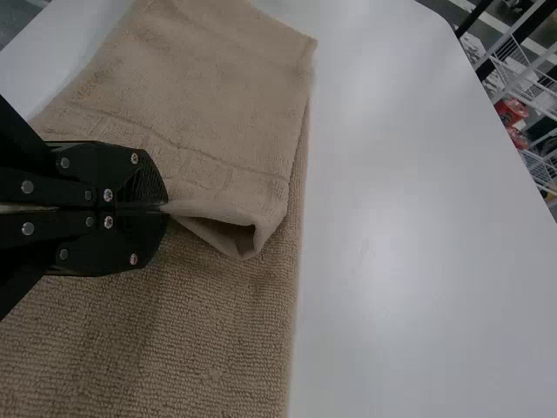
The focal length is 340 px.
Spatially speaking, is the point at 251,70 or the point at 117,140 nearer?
the point at 117,140

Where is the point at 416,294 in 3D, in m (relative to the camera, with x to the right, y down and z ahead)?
(0.107, 0.070, 0.273)

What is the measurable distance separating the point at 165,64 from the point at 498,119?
51.6cm

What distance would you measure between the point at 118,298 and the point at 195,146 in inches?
4.71

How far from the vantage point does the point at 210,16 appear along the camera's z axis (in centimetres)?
36.5

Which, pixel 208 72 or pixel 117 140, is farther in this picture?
pixel 208 72

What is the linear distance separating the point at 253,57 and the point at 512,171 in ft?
1.234

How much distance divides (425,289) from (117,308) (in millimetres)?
228

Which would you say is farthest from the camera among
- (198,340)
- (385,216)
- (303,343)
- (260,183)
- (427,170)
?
(427,170)

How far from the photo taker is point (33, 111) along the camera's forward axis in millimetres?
223

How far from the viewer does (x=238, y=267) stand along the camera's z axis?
21.9cm

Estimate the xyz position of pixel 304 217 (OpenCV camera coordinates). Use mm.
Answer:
(17, 8, 272)

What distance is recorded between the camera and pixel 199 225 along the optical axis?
211mm

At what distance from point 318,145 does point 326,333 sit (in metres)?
0.178

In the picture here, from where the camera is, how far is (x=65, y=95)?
238mm

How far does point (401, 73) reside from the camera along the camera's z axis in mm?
498

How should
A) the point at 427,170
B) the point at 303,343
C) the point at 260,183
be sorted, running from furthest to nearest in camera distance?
the point at 427,170 → the point at 260,183 → the point at 303,343

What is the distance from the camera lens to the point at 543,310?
32.4 centimetres

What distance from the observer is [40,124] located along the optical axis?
0.216 metres

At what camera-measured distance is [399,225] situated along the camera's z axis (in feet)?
1.022

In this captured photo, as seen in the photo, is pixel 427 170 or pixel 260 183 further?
pixel 427 170

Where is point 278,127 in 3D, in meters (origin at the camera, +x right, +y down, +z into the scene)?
(-0.004, -0.070, 0.302)

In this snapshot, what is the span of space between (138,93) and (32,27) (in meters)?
0.098
